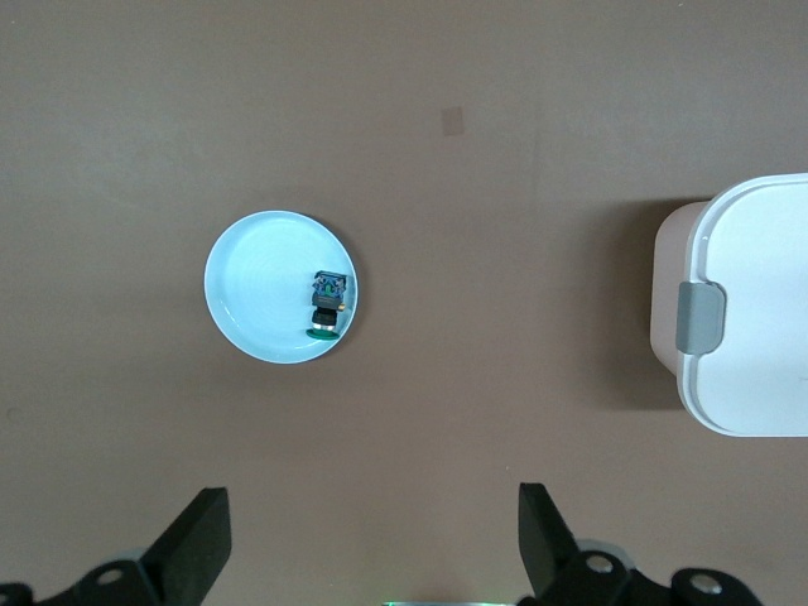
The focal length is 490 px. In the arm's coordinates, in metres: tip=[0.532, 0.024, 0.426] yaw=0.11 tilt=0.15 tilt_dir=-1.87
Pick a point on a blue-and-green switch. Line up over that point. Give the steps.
Blue-and-green switch: at (328, 303)
Spot straight below the gripper: (421, 278)
Error right in the image ~ -0.107 m
Error up in the image ~ -0.023 m
Image right, in the arm's axes = (cos(yaw), sin(yaw)) = (cos(0.11), sin(0.11)) = (0.994, 0.110)
Image up, in the arm's axes = (-sin(yaw), cos(yaw)) = (-0.110, 0.994)
Move = error right * image right + error up * image up = -0.107 * (0.994, 0.110) + (-0.023) * (-0.110, 0.994) = (-0.104, -0.035) m
Target = tip + move = (0.532, 0.024) + (-0.104, -0.035) = (0.428, -0.011) m
Length of the move = sqrt((-0.104)**2 + (-0.035)**2) = 0.110 m
Already lined up (within 0.02 m)? 0.110 >= 0.02, so no
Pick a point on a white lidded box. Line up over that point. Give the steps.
White lidded box: at (758, 317)
Spot straight below the gripper: (421, 278)
Error right in the image ~ 0.310 m
Error up in the image ~ -0.016 m
Image right, in the arm's axes = (cos(yaw), sin(yaw)) = (cos(0.11), sin(0.11)) = (0.994, 0.110)
Image up, in the arm's axes = (-sin(yaw), cos(yaw)) = (-0.110, 0.994)
Move = error right * image right + error up * image up = 0.310 * (0.994, 0.110) + (-0.016) * (-0.110, 0.994) = (0.310, 0.018) m
Target = tip + move = (0.532, 0.024) + (0.310, 0.018) = (0.842, 0.042) m
Length of the move = sqrt(0.310**2 + 0.018**2) = 0.311 m
Already lined up (within 0.02 m)? 0.311 >= 0.02, so no
